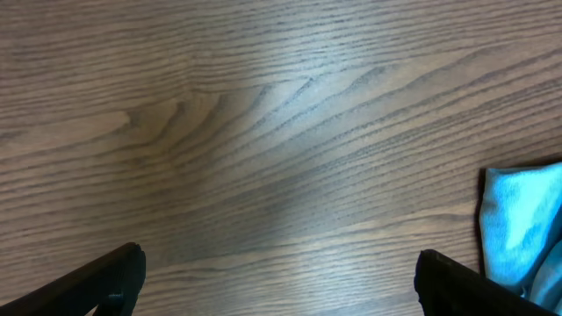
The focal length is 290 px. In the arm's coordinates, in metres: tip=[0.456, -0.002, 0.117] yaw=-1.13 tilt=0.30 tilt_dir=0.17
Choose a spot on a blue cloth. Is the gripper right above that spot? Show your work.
Blue cloth: pixel (522, 202)
Spot straight below the gripper: (267, 175)
Error right in the picture ≈ 0.198 m
Error up in the picture ≈ -0.019 m
Picture right, in the arm's axes = (cos(yaw), sin(yaw)) = (cos(-1.13), sin(-1.13)) = (0.427, -0.904)
Picture up, in the arm's axes = (-sin(yaw), cos(yaw)) = (0.904, 0.427)
Move = error right * picture right + error up * picture up = 0.198 * (0.427, -0.904) + (-0.019) * (0.904, 0.427) = (0.067, -0.187) m
New position = tip + move = (0.456, -0.002) + (0.067, -0.187) = (0.523, -0.189) m
Distance to move = sqrt(0.067^2 + (-0.187)^2) = 0.199 m
Lined up (within 0.02 m)? 0.199 >= 0.02, so no
